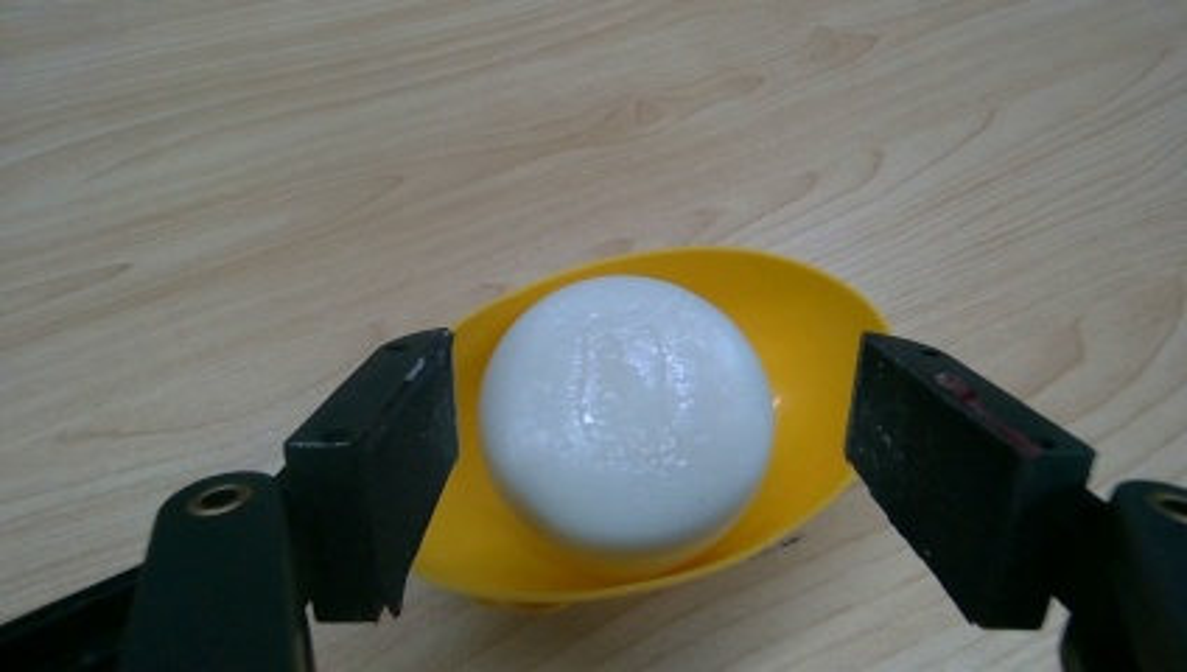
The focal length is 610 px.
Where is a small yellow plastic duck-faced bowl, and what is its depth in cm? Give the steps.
Location: (802, 315)
Edges: (626, 592), (683, 249)
Size in pixels = √((683 - 626)² + (592 - 249)²) = 348 px
Physical size ≈ 8.3 cm
Depth = focal length × physical size / size in pixels = 610 × 8.3 / 348 = 14.5 cm
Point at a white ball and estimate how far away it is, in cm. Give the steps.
Location: (625, 407)
Edges: (504, 336), (748, 499)
Size in pixels = √((748 - 504)² + (499 - 336)²) = 293 px
Physical size ≈ 6.2 cm
Depth = focal length × physical size / size in pixels = 610 × 6.2 / 293 = 12.9 cm
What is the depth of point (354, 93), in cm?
25.5
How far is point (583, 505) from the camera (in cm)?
11.7
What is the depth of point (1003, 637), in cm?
16.7
